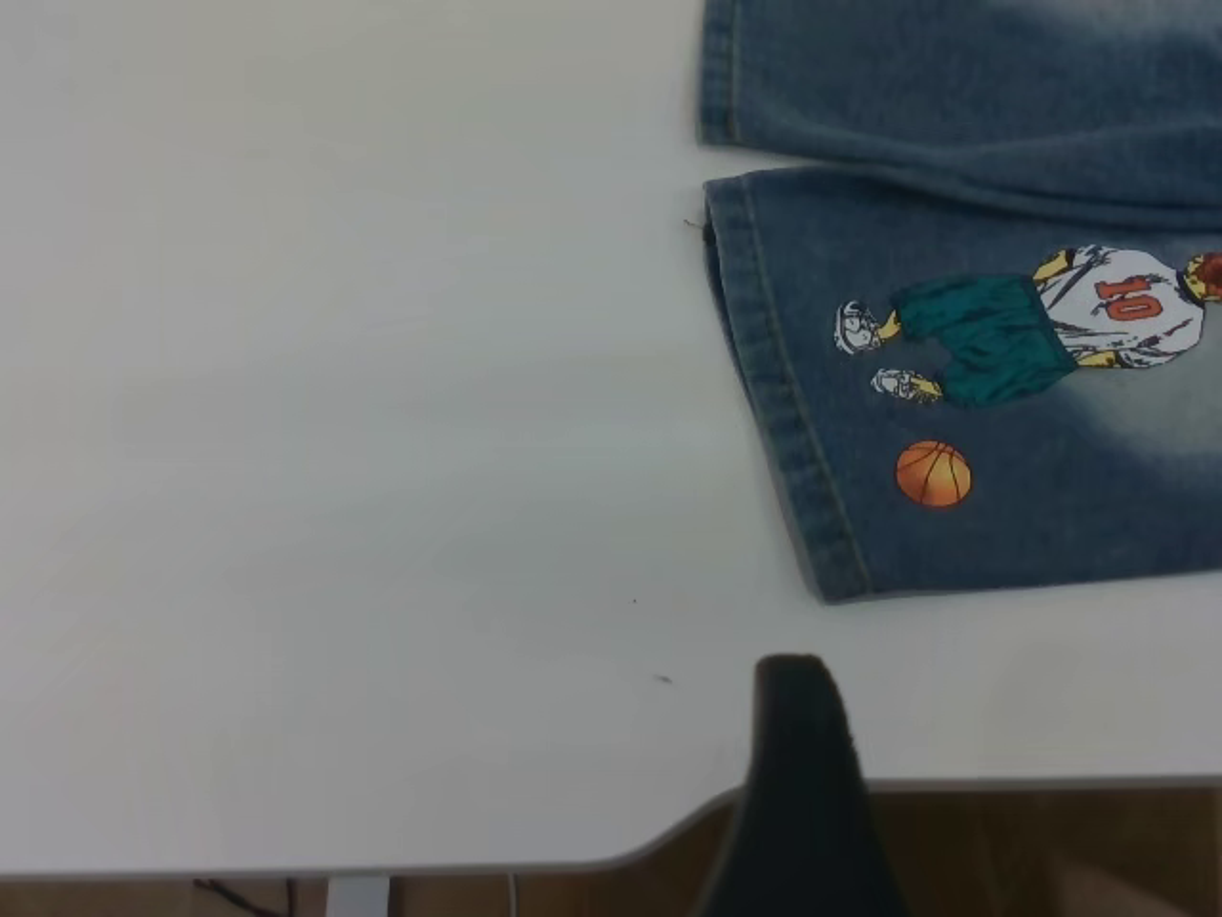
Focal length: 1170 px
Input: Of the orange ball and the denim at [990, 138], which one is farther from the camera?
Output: the denim
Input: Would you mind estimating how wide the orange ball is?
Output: approx. 0.026 m
